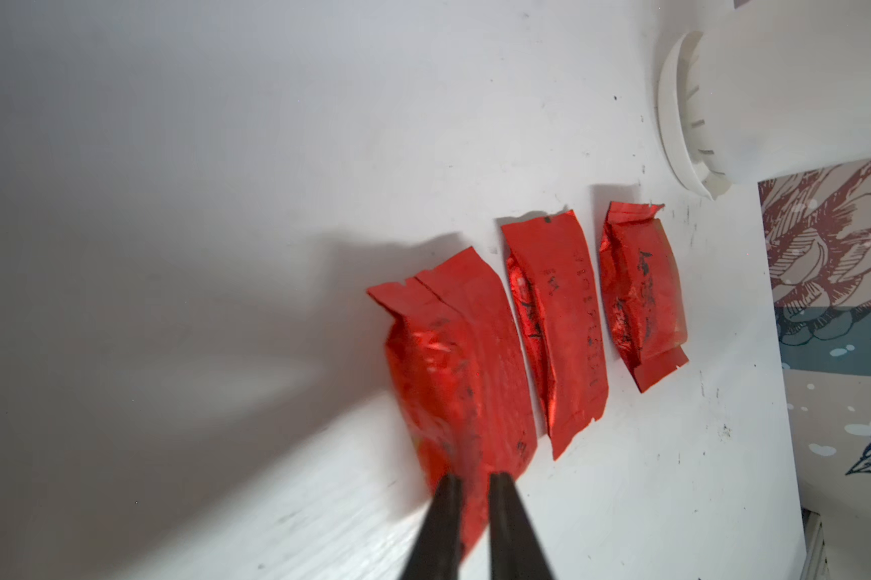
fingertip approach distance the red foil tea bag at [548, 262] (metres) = 0.086
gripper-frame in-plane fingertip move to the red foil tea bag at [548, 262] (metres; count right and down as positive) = +0.033, -0.029
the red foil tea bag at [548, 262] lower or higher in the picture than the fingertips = higher
